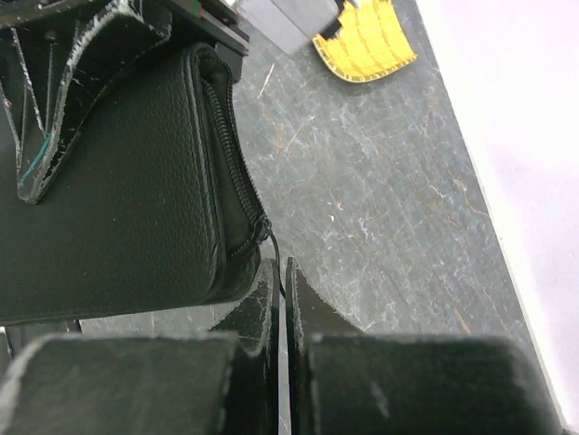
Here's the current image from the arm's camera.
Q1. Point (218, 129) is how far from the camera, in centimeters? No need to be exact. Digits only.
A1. 15

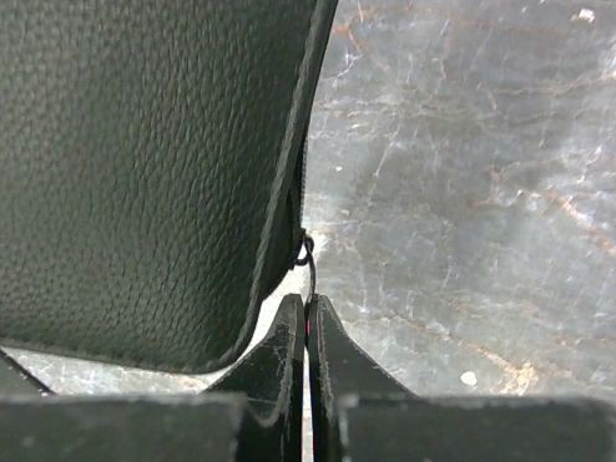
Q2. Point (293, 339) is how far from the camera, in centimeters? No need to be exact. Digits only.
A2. 11

